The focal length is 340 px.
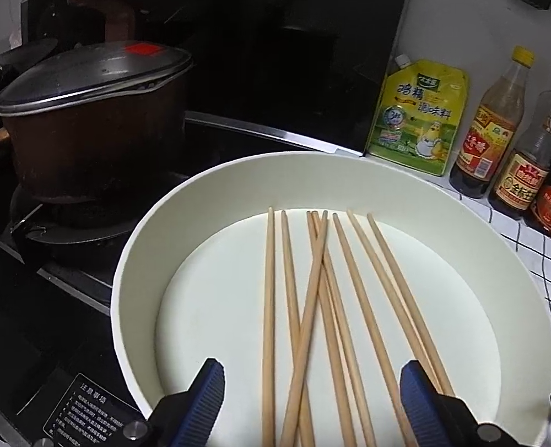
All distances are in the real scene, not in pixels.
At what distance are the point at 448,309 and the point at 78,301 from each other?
31.2 centimetres

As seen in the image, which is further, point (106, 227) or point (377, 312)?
point (106, 227)

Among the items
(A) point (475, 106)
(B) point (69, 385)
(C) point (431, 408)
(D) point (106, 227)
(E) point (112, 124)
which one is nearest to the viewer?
(C) point (431, 408)

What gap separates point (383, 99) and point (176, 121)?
1.068ft

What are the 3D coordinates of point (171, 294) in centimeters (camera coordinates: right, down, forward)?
(-7.6, 4.9, 23.4)

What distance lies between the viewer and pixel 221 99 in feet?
1.735

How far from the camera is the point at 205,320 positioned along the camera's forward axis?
8.68 inches

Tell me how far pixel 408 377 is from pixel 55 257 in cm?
30.7

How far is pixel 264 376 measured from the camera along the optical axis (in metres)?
0.189

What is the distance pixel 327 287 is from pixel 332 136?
0.305 meters

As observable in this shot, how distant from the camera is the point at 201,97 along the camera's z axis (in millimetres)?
541

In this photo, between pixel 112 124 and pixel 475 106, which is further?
pixel 475 106

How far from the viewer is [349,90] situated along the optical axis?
0.443 m

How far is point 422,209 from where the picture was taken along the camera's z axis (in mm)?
297

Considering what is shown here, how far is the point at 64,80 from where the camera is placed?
0.203 meters

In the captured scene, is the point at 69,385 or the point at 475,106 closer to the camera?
the point at 69,385

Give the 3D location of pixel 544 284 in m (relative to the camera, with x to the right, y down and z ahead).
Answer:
(0.334, 0.063, 0.319)

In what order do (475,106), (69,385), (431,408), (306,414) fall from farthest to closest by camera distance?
(475,106) > (69,385) > (306,414) > (431,408)

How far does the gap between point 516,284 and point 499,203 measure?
273 millimetres

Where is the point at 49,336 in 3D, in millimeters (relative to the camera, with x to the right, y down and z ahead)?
(-187, 81, 219)

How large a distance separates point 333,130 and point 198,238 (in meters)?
0.300

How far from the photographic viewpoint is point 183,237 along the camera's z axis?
25.4cm

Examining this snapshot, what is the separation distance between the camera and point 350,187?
1.036 feet
